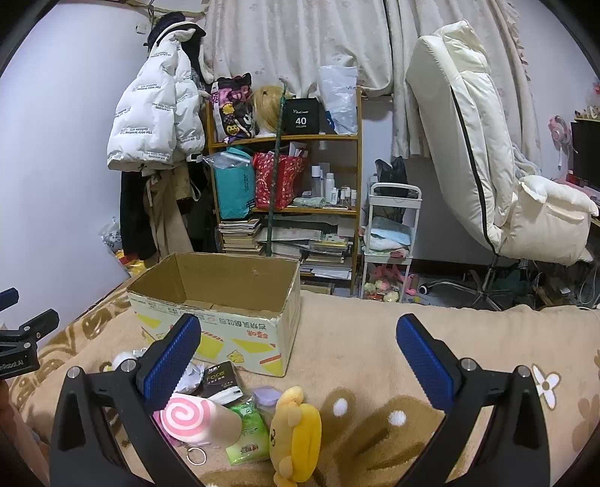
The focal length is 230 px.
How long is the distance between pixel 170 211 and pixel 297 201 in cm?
63.9

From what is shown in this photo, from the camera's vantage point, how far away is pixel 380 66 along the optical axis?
30.88 inches

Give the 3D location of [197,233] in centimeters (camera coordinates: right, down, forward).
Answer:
(-55.7, -8.5, 118.8)

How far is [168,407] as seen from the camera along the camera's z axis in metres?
0.17

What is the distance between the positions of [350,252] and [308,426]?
0.97 meters

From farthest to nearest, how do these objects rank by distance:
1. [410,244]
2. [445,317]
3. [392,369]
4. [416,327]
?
[410,244] → [445,317] → [392,369] → [416,327]

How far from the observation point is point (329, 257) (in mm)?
1117

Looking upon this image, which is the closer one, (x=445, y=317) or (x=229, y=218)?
(x=445, y=317)

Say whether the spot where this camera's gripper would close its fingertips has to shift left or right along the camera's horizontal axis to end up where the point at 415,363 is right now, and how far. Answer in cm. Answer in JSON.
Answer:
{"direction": "right", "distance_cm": 4.9}

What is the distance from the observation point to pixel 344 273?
1103mm

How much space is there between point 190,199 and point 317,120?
2.506ft

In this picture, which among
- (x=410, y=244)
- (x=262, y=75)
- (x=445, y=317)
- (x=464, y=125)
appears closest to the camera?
(x=445, y=317)

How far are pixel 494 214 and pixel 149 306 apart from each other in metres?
0.85

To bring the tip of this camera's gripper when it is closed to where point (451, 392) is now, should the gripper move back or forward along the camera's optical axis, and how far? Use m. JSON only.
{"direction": "back", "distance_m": 0.077}

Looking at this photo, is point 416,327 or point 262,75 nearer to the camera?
point 416,327

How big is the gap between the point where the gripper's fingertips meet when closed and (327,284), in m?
1.05

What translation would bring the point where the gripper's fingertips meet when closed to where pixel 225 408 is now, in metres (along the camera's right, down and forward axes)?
(-0.075, 0.125, 0.056)

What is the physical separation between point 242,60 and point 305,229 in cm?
100.9

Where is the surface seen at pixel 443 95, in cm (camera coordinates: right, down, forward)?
(43.4, -46.0, 47.8)

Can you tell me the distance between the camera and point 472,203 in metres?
0.55

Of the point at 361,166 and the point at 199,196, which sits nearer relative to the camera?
the point at 361,166

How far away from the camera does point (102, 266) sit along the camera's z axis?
952 millimetres

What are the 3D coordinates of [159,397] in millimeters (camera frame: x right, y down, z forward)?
(-49, 52, 58)

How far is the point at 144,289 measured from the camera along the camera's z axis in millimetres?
316

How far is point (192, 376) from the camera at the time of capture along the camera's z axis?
240 millimetres

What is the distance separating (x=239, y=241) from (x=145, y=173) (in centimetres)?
58.1

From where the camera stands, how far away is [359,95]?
76.3 cm
